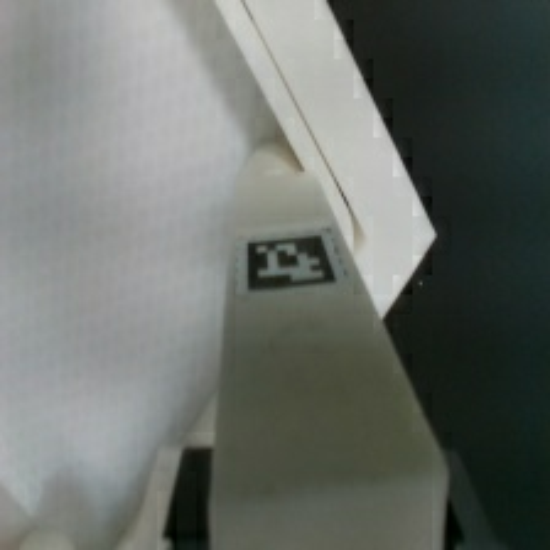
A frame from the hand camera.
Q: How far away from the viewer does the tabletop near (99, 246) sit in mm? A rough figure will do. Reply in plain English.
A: About 171 millimetres from the camera.
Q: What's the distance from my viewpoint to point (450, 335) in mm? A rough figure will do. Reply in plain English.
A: Approximately 198 millimetres.
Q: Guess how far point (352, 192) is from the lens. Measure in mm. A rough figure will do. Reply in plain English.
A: Somewhere near 149 millimetres.
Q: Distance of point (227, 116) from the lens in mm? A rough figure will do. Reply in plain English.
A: 164 millimetres.
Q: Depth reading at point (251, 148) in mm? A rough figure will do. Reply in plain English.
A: The camera is 168 millimetres from point (251, 148).
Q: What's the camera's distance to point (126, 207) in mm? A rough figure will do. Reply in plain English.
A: Roughly 169 millimetres from the viewpoint.
